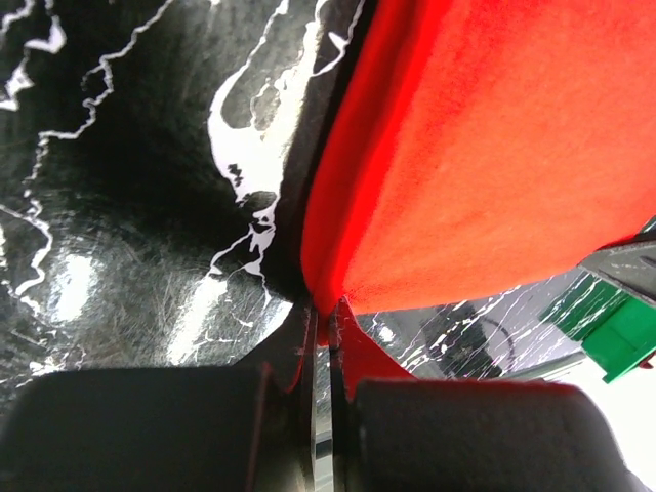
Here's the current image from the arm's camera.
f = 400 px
Between the spot at (257, 212) and the spot at (633, 313), what's the distance? I need it in metres.
0.619 m
How far is the spot at (417, 237) away from the spot at (387, 82)? I need it in metres.
0.063 m
Which is nearer in depth, the spot at (240, 260) or the spot at (417, 237)?
the spot at (240, 260)
What's the z-distance of the spot at (633, 313) from the camera? I need it in metres.
0.540 m
In this photo, does the spot at (387, 82) lie less than 0.059 m from the point the shot was taken from? Yes or no?
no
Judging from the image, how far is the spot at (240, 260) from the spot at (388, 236)? I need it in metres.
0.050 m
